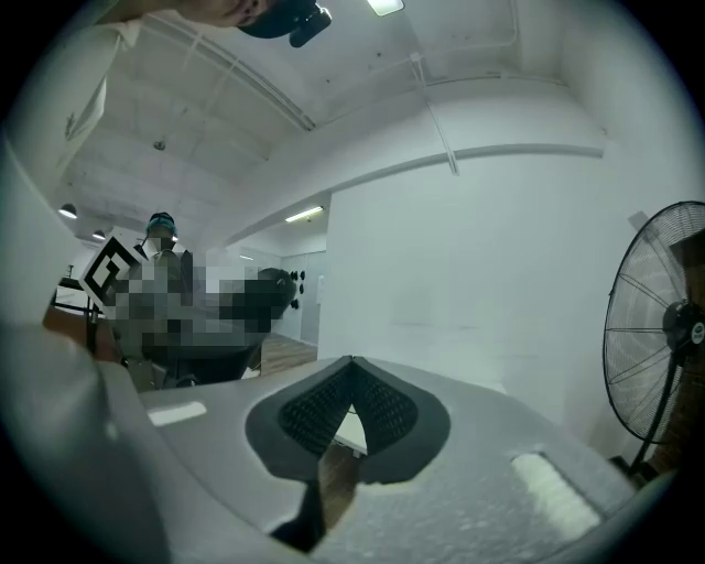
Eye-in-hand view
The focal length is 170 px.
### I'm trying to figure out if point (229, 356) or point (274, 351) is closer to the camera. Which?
point (229, 356)

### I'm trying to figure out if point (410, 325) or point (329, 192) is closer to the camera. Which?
point (410, 325)

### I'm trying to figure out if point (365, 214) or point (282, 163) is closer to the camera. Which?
point (365, 214)

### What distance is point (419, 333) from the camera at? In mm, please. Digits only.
834

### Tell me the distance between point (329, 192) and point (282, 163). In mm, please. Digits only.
1318

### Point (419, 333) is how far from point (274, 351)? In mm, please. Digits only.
3131

